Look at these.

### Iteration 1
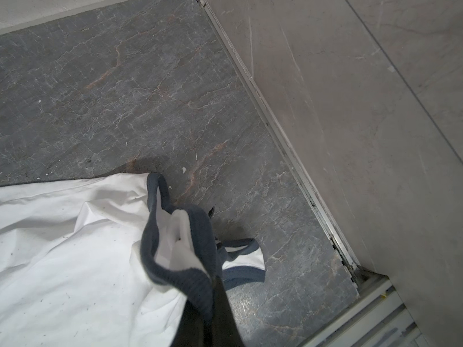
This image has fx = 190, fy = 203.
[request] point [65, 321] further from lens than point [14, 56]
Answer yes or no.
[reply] no
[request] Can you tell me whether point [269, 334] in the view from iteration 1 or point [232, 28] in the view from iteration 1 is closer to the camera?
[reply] point [269, 334] in the view from iteration 1

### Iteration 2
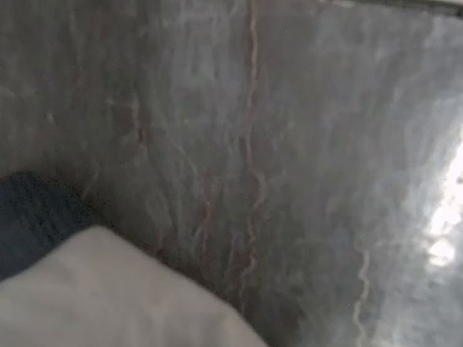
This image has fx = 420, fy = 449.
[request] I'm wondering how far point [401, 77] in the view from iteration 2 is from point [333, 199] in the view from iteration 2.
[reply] 0.023 m

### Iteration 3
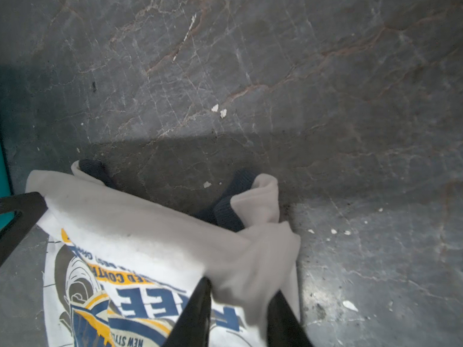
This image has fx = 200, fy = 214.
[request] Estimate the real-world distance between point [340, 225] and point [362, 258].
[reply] 0.022 m
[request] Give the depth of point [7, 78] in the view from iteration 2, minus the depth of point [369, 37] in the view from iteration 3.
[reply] -0.020 m
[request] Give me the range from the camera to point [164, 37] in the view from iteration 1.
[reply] 0.402 m
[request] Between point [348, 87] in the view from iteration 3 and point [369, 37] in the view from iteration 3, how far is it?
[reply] 0.024 m
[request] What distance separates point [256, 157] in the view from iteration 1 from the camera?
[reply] 0.381 m
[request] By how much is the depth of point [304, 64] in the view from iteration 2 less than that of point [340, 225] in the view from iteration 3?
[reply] 0.045 m
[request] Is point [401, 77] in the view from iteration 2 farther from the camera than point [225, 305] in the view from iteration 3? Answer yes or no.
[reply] no
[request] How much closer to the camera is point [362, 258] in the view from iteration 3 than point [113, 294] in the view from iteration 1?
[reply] 0.141 m
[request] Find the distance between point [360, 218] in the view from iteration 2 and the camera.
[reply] 0.082 m
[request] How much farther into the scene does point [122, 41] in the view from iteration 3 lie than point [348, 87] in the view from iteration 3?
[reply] 0.058 m
